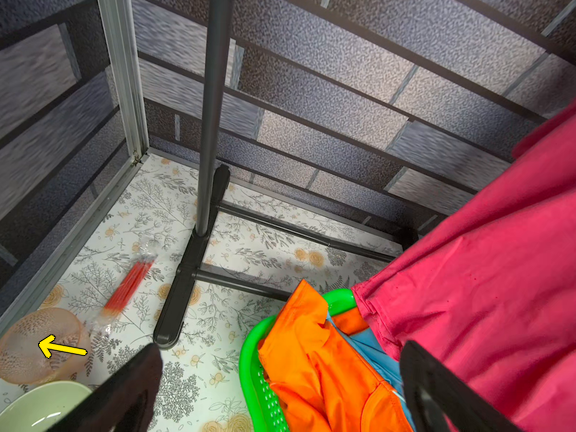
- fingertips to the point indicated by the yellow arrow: 0.377m
